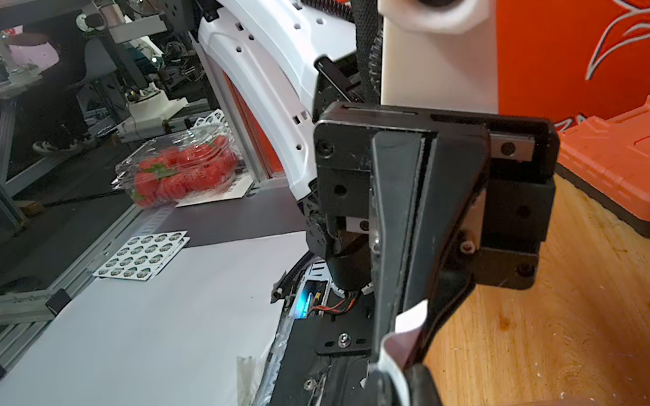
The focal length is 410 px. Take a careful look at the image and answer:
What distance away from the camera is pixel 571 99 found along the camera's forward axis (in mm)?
640

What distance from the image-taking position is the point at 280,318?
1.707ft

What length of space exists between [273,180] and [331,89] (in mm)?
506

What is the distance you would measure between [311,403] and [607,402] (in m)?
0.261

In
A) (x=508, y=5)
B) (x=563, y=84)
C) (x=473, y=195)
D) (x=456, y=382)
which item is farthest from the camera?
(x=563, y=84)

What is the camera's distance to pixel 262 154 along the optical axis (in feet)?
2.674

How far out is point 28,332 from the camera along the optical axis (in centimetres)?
67.9

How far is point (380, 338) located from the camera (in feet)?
0.375

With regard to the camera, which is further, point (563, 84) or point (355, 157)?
point (563, 84)

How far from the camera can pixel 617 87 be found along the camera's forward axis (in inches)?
23.98

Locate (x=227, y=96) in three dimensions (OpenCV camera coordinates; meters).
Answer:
(-0.166, -0.180, 0.750)

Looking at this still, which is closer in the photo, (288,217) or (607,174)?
(607,174)

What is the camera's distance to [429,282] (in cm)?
11.8

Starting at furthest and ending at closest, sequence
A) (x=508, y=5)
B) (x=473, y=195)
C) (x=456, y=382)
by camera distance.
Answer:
(x=508, y=5) → (x=456, y=382) → (x=473, y=195)

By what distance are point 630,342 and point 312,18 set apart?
39.0 cm

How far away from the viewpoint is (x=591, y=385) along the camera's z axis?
1.073 feet

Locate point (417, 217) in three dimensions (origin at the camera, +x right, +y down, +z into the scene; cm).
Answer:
(3.1, 0.4, 13.0)

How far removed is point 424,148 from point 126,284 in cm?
65.3

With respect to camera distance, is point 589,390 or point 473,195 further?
point 589,390

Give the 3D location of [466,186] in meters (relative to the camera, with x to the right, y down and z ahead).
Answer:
(0.048, -0.005, 0.132)

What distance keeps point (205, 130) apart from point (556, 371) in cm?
81.3

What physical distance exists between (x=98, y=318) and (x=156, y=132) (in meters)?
0.776

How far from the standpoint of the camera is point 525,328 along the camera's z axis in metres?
0.388
